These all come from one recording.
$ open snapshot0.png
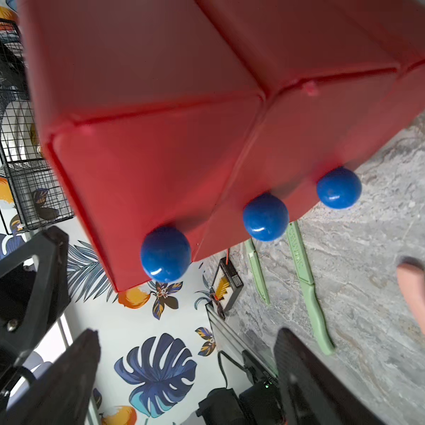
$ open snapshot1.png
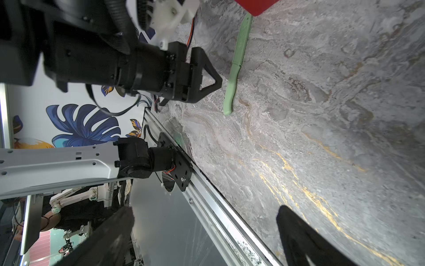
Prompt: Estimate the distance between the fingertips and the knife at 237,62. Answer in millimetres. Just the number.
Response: 243

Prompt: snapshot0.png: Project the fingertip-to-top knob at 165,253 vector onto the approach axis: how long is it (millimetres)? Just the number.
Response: 45

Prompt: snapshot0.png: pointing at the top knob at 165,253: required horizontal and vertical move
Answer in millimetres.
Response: left: 14; up: 8

